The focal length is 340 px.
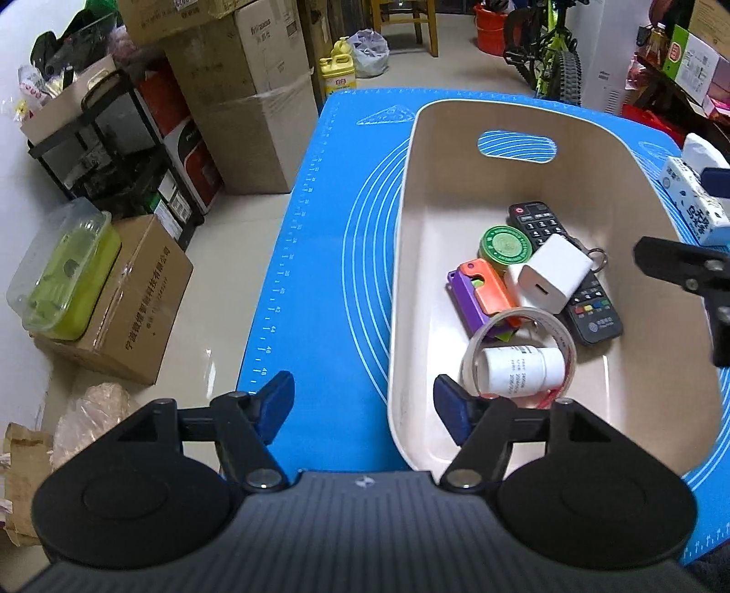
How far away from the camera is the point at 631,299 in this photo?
8.68 inches

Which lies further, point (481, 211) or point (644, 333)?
point (481, 211)

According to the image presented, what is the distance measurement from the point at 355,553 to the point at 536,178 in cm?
35.1

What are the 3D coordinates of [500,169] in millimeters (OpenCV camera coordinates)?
(133, -126, 301)

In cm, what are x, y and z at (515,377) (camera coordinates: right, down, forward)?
(10.1, 5.4, 20.9)

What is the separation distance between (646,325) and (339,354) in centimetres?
25.2

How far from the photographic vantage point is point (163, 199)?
83.8 cm

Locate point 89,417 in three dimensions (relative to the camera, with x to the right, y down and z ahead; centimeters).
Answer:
(-59.8, 26.2, 52.0)

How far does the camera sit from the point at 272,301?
0.304 metres

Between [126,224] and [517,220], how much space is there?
3.037ft

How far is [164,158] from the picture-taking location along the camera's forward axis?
31.55 inches

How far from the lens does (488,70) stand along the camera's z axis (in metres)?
1.471

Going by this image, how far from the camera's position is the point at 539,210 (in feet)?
1.007

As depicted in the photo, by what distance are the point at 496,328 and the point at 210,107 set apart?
0.934 m

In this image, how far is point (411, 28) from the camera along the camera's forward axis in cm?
194.3

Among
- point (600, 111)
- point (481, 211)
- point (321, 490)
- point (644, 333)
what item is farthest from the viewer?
point (600, 111)

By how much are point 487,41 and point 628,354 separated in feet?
7.117

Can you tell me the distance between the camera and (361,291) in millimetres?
300

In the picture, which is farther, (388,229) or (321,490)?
(388,229)

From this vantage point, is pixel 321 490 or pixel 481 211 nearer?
pixel 321 490

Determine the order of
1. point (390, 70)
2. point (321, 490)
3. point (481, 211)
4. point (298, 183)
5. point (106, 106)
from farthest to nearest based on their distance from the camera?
1. point (390, 70)
2. point (106, 106)
3. point (298, 183)
4. point (481, 211)
5. point (321, 490)

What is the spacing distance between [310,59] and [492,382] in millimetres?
1252

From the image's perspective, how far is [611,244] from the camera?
0.843 ft
